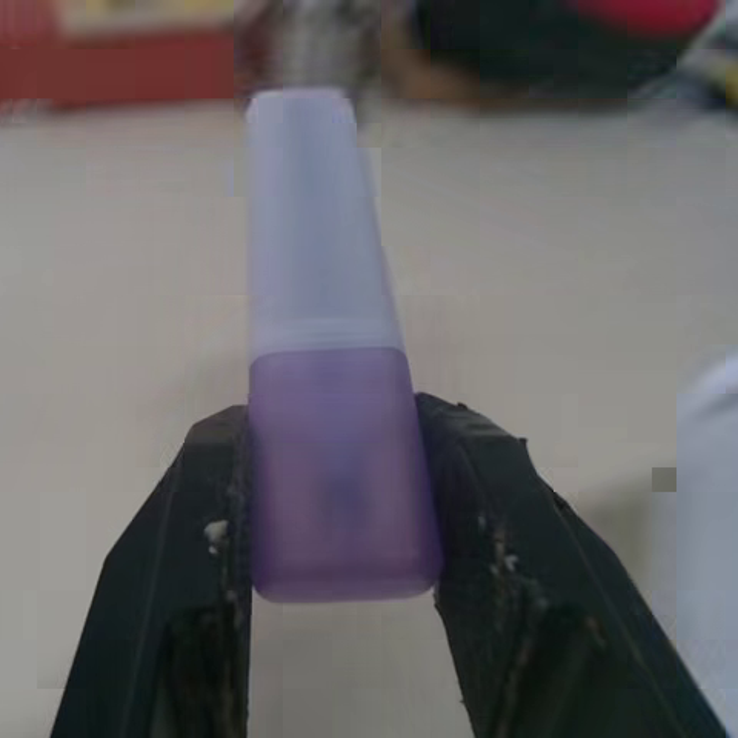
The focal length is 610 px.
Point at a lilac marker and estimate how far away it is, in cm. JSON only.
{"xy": [342, 503], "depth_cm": 8.4}
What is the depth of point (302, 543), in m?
0.082
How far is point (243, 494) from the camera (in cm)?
7.5
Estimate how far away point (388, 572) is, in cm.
7.9
